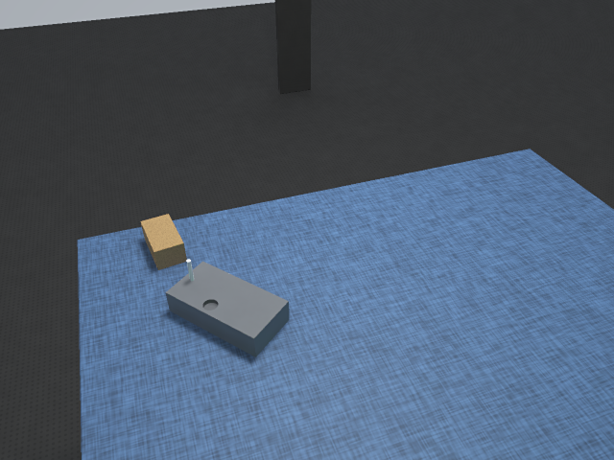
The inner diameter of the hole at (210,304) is 24 mm.
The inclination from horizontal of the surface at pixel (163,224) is 0 deg.
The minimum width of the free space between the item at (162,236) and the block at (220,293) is 63 mm.
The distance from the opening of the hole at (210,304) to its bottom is 8 mm.
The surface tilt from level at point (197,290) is 0 deg.
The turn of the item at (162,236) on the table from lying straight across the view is 63 deg.
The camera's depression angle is 38 deg.
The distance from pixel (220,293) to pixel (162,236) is 193 mm.
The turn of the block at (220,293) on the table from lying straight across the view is 33 deg.
